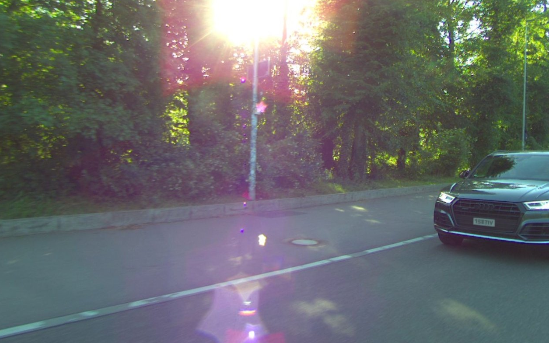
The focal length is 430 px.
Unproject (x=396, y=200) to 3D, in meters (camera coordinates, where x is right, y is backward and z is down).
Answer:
(4.24, -15.58, 0.95)

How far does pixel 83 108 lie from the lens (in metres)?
8.62

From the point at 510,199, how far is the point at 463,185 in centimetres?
85

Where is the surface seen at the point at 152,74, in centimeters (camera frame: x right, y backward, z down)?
(-370, -1284, -284)

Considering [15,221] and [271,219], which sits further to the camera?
[271,219]

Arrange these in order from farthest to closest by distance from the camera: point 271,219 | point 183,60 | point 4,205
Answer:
point 183,60, point 271,219, point 4,205

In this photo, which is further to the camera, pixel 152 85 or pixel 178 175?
pixel 152 85

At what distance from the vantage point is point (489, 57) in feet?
118

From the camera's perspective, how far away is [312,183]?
1490 cm

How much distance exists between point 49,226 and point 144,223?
197 cm

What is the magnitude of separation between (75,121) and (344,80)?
442 inches

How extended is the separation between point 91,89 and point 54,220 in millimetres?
4020

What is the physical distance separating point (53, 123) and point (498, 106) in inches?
1242

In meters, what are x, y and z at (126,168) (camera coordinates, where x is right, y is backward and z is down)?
(-3.37, -9.64, -0.07)

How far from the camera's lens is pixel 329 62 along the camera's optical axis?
16910 mm

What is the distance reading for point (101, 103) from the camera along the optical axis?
959cm

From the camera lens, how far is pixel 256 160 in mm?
12587

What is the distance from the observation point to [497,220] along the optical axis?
268 inches

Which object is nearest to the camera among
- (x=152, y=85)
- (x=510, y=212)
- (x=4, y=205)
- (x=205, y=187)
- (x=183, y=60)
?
(x=510, y=212)

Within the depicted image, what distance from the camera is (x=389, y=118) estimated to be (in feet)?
66.8

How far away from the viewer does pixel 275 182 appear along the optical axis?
46.8 ft

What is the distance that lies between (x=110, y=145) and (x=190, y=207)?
2.30 meters

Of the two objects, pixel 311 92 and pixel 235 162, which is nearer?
pixel 235 162
